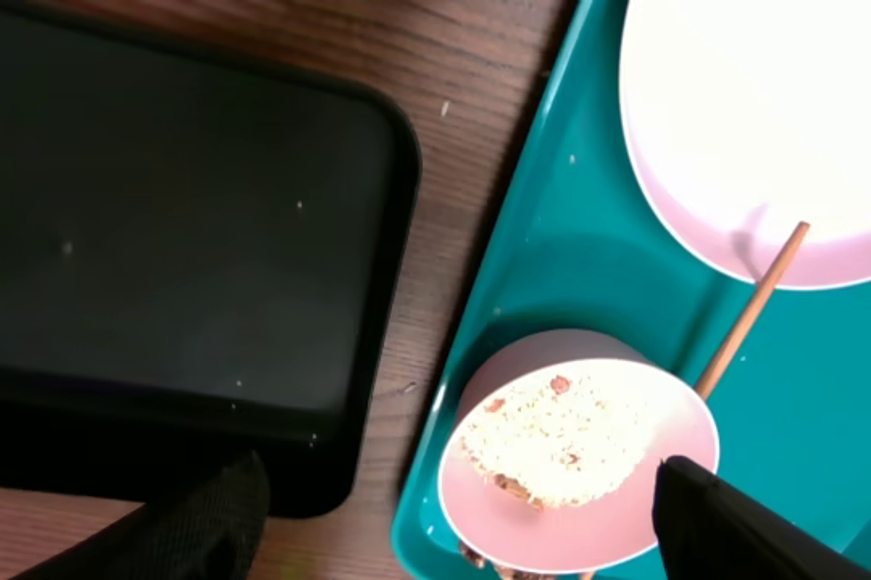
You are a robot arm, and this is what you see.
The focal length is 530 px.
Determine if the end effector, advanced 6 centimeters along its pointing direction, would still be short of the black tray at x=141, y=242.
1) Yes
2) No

1

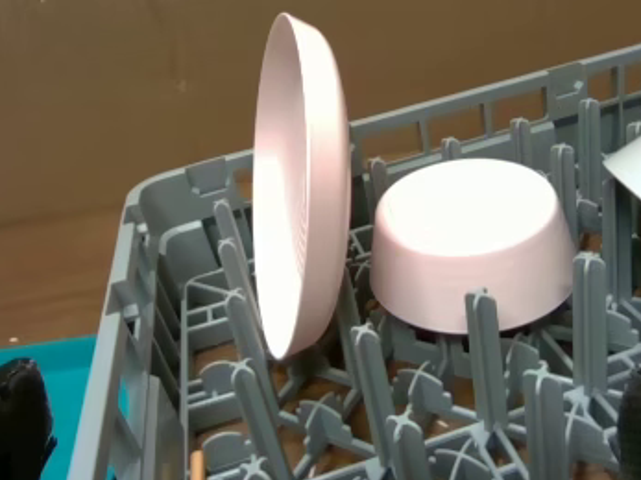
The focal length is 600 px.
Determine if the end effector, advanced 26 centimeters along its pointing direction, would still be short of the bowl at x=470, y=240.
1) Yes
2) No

2

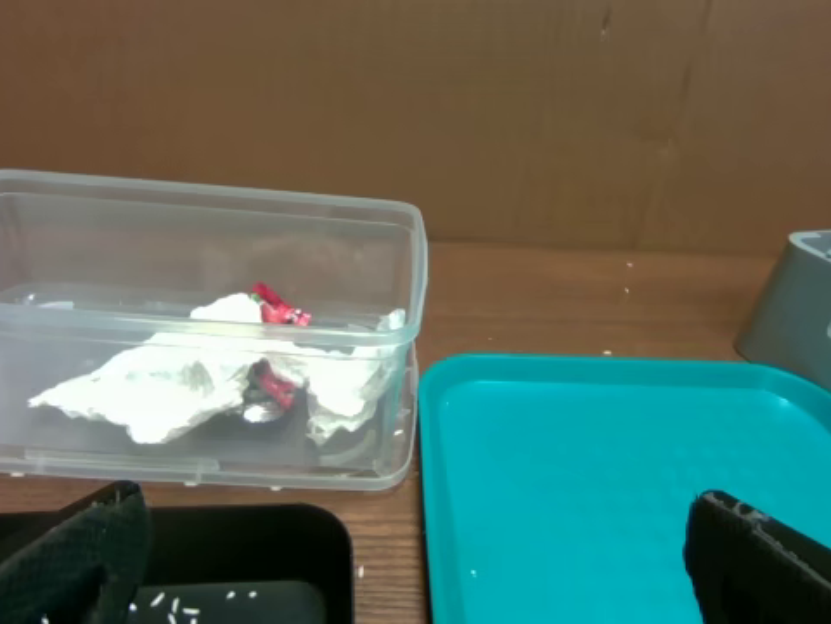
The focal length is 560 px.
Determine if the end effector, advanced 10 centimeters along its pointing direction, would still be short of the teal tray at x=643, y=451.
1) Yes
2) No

1

